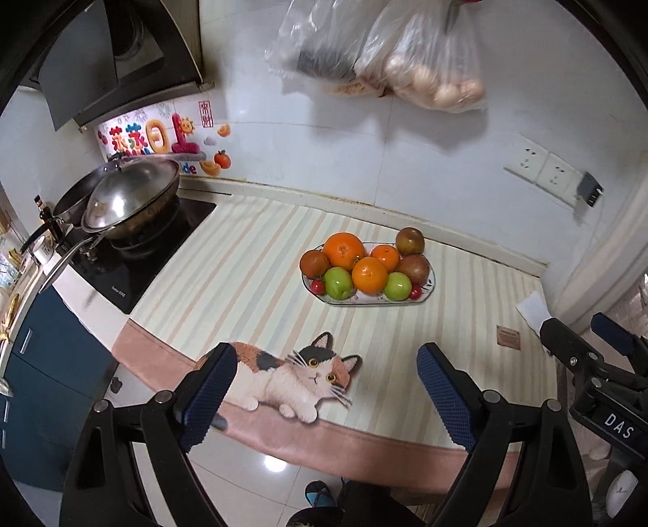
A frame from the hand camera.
Prompt: Is the surface at (387, 480) more remote from the camera than the surface at (392, 345)? Answer in JSON.
Response: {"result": false}

Prompt: what depth is the surface at (388, 318) at
Measure in mm. Answer in JSON.
Response: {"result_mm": 456}

Prompt: Tell me the distance from the viewpoint to the surface at (513, 232). Measure in mm. Answer in JSON.
Response: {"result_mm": 493}

